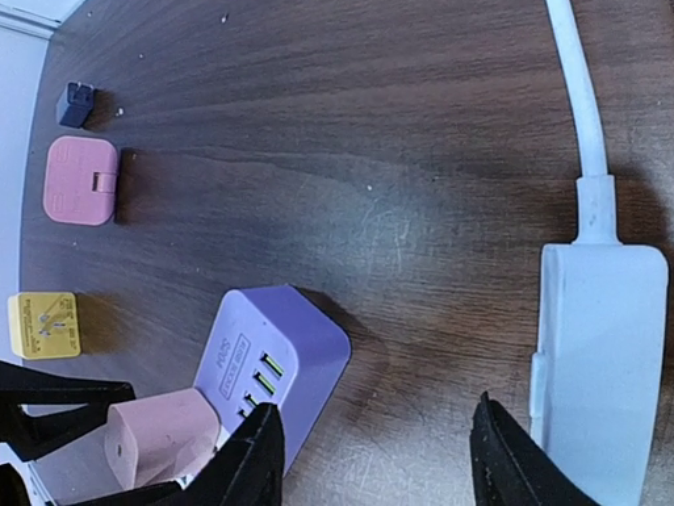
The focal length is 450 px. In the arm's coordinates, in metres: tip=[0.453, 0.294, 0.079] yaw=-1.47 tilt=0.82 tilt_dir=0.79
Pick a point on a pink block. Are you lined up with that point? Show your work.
Pink block: at (160, 439)
Going straight down, the gripper lands at: (479, 371)
Offset right in the picture ≈ -0.107 m
Offset up in the picture ≈ -0.034 m
Picture right, in the arm's axes = (cos(yaw), sin(yaw)) = (cos(-1.47), sin(-1.47)) = (0.101, -0.995)
Picture up, in the arm's axes = (-sin(yaw), cos(yaw)) = (0.995, 0.101)
Move = offset right × picture right + offset up × picture up = -0.107 × (0.101, -0.995) + (-0.034) × (0.995, 0.101) = (-0.045, 0.103) m
Target = tip + move = (0.453, 0.294) + (-0.045, 0.103) = (0.408, 0.397) m
Distance to move = √((-0.045)² + 0.103²) = 0.112 m
Lined up (within 0.02 m)? 0.112 ≥ 0.02, so no
